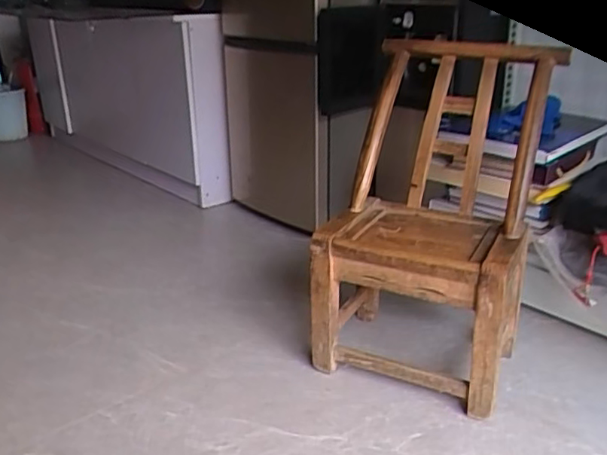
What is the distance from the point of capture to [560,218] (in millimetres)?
1295

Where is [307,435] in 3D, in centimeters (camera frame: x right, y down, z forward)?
(0.8, 39.3, 112.0)

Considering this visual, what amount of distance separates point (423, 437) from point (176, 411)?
1.603 ft

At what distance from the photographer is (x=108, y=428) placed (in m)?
1.163

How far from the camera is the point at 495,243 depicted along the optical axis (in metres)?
1.088

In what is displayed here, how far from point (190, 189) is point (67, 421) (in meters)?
1.286

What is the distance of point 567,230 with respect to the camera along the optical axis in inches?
50.66

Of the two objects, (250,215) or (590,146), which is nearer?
(590,146)

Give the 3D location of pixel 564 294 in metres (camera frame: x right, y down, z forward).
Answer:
(0.558, 0.144, 1.264)

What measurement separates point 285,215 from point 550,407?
1152 mm

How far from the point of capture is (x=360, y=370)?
1.256m

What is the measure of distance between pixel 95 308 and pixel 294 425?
776 mm

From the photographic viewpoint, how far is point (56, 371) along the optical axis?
1.360m

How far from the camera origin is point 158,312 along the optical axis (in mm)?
1583

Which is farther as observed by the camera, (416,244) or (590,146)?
(590,146)

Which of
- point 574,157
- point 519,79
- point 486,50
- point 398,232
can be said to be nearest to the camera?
point 486,50

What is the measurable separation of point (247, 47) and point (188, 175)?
2.337ft

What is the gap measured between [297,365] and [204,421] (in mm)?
249

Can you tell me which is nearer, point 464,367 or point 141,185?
point 464,367

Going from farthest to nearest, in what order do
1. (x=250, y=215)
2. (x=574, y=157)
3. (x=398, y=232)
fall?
(x=250, y=215), (x=574, y=157), (x=398, y=232)

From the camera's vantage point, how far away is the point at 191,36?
75.96 inches

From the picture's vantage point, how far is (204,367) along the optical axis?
133.6 cm

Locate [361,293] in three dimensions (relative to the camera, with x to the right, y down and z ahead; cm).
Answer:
(13.3, 15.0, 134.6)
